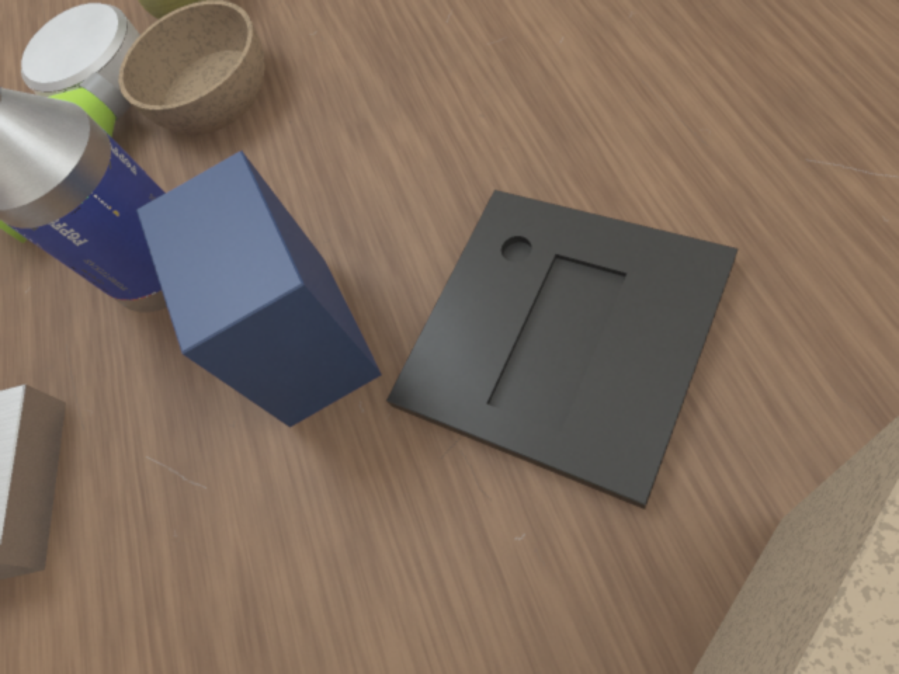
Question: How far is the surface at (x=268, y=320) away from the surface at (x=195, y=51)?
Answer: 31.1 centimetres

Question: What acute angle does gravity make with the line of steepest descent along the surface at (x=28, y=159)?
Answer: 34°

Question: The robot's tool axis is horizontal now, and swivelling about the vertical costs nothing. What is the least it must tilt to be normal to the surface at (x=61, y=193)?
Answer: 1°

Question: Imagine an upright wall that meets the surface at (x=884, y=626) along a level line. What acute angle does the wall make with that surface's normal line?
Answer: 0°

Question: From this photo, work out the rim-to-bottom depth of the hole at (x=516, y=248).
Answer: 0.6 centimetres

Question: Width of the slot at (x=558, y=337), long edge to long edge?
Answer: 3.7 centimetres

